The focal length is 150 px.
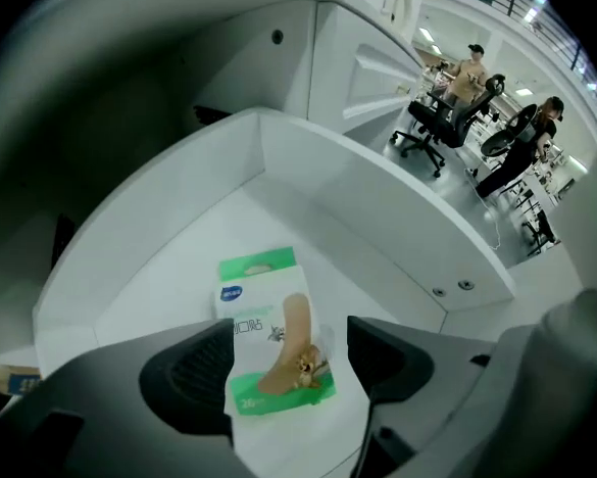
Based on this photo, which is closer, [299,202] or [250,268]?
[250,268]

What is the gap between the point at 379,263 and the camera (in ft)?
0.564

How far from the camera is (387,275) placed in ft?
0.544

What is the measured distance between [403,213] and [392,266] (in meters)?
0.071

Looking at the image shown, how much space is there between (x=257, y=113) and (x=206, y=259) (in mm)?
190

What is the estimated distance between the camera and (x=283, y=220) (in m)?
0.190

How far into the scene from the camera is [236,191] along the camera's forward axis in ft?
0.678

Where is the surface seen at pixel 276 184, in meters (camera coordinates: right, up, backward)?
(-0.032, 0.080, -0.216)

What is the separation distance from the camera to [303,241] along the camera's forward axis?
179 millimetres

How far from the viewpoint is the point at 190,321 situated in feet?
0.428

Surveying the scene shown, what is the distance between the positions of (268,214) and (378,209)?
4.98 inches

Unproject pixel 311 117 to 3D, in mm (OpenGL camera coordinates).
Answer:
(19, 164, -180)

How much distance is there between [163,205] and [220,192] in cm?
7.5

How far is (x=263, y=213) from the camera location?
0.631 ft

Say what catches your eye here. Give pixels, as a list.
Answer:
- small green-and-white plaster packet (271,336)

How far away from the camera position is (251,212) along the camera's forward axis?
0.630ft

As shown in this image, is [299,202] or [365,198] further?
[299,202]
